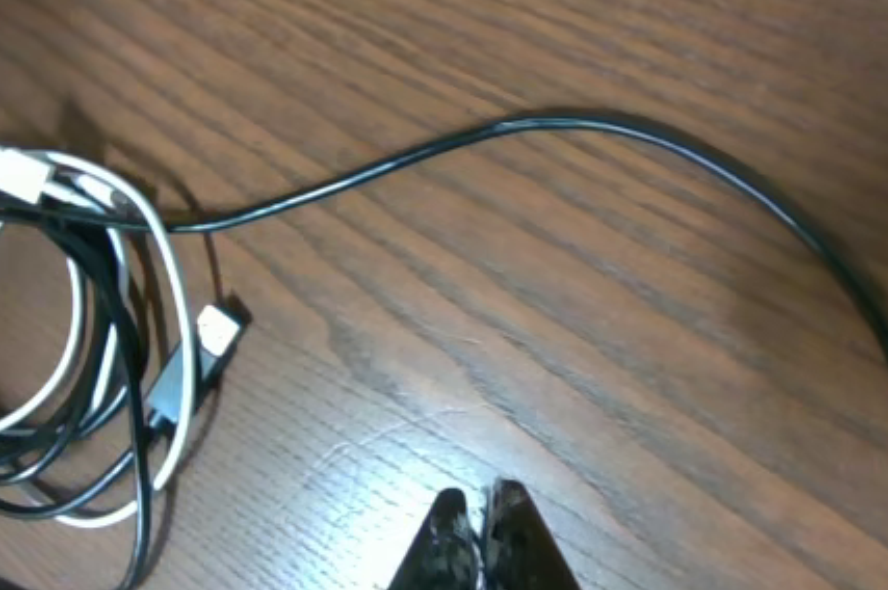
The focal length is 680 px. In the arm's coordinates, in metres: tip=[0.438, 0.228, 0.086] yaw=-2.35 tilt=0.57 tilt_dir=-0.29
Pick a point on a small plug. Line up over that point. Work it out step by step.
Small plug: pixel (217, 325)
Going straight down, the gripper lands at: (562, 463)
Offset right in the picture ≈ -0.107 m
Offset up in the picture ≈ 0.038 m
Picture right, in the arm's axes = (cos(yaw), sin(yaw)) = (cos(-2.35), sin(-2.35)) = (-0.703, -0.711)
Picture up, in the arm's axes = (-sin(yaw), cos(yaw)) = (0.711, -0.703)
Move = offset right × picture right + offset up × picture up = -0.107 × (-0.703, -0.711) + 0.038 × (0.711, -0.703) = (0.102, 0.049) m
Goal = tip + move = (0.438, 0.228) + (0.102, 0.049) = (0.540, 0.277) m
Length of the move = √(0.102² + 0.049²) = 0.113 m
Lined up already (within 0.02 m)? 0.113 ≥ 0.02, so no
